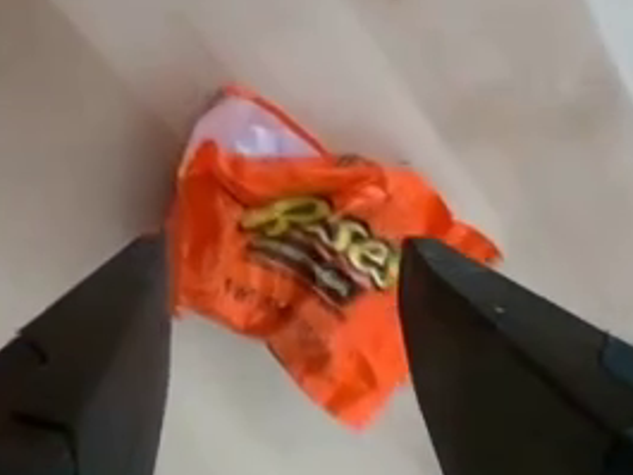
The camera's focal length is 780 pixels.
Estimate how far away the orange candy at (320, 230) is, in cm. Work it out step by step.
True size ≈ 4.5 cm
Edge pixels: (249, 337), (368, 161)
Apparent size = √((368 − 249)² + (337 − 161)²) = 212 px
Distance from the camera = focal length × true size ÷ apparent size = 780 × 4.5 ÷ 212 = 16.6 cm
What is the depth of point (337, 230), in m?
0.159
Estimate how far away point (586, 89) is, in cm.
18.5
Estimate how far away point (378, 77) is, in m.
0.168
